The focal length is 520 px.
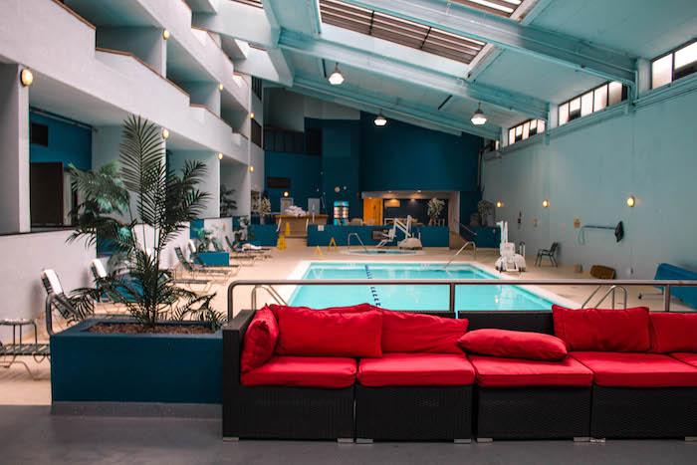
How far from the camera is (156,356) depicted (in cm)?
364

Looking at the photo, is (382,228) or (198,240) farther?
(382,228)

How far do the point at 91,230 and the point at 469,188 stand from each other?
23286 mm

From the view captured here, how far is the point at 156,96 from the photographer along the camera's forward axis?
1112cm

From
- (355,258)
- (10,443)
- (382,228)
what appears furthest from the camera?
(382,228)

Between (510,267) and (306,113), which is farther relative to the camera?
(306,113)

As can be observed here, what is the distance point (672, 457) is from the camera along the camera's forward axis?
3.12m

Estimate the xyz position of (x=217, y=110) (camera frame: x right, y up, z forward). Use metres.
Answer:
(-4.26, 3.98, 16.94)

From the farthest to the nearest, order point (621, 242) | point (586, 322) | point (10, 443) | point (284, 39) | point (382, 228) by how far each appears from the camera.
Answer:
point (382, 228) > point (284, 39) > point (621, 242) > point (586, 322) > point (10, 443)

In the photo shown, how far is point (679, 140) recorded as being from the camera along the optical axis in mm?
9406

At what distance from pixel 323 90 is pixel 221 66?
16.8ft

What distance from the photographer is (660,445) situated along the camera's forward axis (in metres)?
3.28

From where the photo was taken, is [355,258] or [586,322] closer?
[586,322]

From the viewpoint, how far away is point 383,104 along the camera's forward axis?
2100 cm

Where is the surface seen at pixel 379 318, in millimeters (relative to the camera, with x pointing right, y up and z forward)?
(225, -614, 3734)

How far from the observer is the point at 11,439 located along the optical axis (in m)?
3.27

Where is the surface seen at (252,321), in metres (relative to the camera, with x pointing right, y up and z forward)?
(-0.67, -0.62, 3.66)

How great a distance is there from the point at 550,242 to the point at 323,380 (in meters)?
13.7

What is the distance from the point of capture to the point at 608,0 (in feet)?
28.0

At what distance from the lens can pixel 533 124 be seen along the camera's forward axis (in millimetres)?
17391

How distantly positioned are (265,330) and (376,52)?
11.9 metres

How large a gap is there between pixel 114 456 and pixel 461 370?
2160 millimetres

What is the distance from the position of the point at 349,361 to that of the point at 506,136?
60.0 ft
